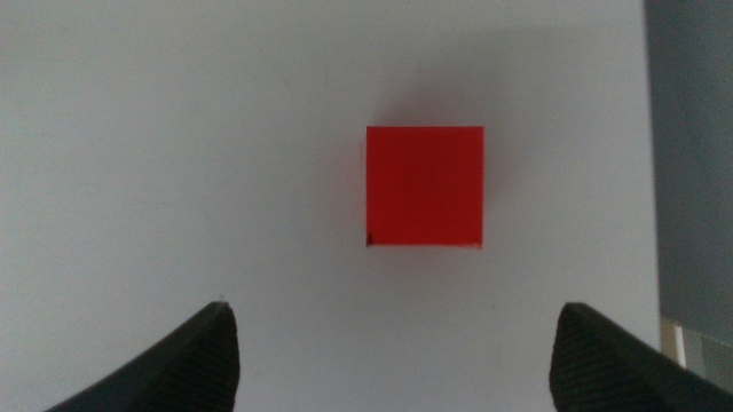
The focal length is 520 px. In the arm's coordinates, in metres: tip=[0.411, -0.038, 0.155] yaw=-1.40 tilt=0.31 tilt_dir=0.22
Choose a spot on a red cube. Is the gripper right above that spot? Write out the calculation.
Red cube: at (424, 159)
Where the gripper would land: (384, 254)
Gap right in the image ≈ 0.015 m
Gap up in the image ≈ 0.046 m
Image right, in the arm's axes = (cos(yaw), sin(yaw)) = (cos(-1.40), sin(-1.40)) = (0.170, -0.985)
Image up, in the arm's axes = (-sin(yaw), cos(yaw)) = (0.985, 0.170)
Move = gap right × image right + gap up × image up = 0.015 × (0.170, -0.985) + 0.046 × (0.985, 0.170) = (0.048, -0.007) m
Goal = tip + move = (0.411, -0.038) + (0.048, -0.007) = (0.459, -0.045) m
Distance to move = √(0.048² + (-0.007)²) = 0.049 m
Lined up (within 0.02 m)? 0.049 ≥ 0.02, so no
